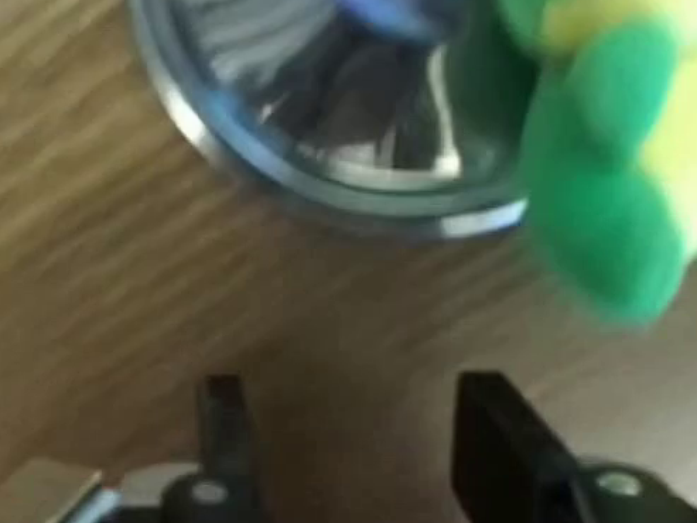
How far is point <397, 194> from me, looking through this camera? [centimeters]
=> It's 16.3cm away.
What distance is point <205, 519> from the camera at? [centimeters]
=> About 11.2cm from the camera.
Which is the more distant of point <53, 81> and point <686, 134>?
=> Looks like point <53, 81>.
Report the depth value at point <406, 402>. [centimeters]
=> Estimated at 17.5cm.
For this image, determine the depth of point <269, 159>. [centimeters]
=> Roughly 15.9cm.
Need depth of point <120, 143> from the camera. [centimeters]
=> I'd estimate 16.0cm.
